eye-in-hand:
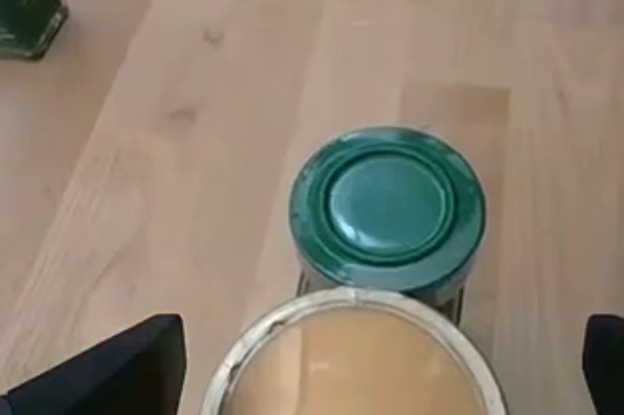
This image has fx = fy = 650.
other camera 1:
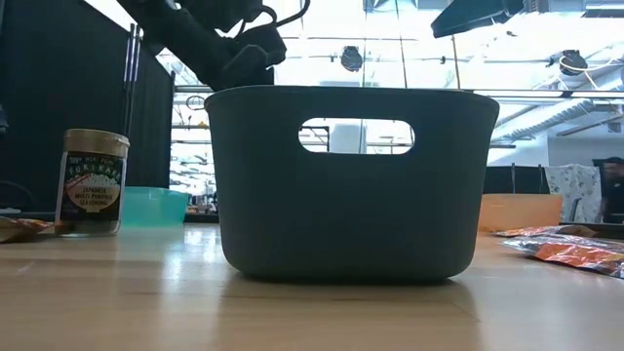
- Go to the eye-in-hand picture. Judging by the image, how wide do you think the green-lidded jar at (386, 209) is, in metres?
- 0.043 m
